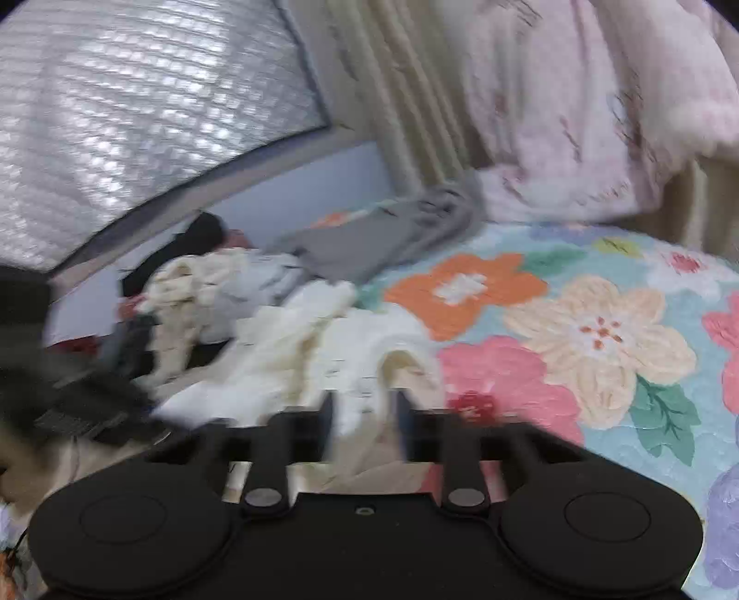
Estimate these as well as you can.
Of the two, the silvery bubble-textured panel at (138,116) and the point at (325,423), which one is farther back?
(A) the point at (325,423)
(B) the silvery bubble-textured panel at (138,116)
B
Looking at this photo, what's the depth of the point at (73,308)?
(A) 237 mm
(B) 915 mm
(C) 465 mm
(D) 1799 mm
B
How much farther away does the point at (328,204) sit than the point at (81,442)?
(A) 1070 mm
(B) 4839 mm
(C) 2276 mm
A
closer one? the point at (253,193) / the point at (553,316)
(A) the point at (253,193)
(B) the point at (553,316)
B
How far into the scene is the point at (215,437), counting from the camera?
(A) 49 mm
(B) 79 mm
B
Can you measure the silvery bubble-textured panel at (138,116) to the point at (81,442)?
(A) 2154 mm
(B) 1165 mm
B
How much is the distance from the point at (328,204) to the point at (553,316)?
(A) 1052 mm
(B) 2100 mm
A
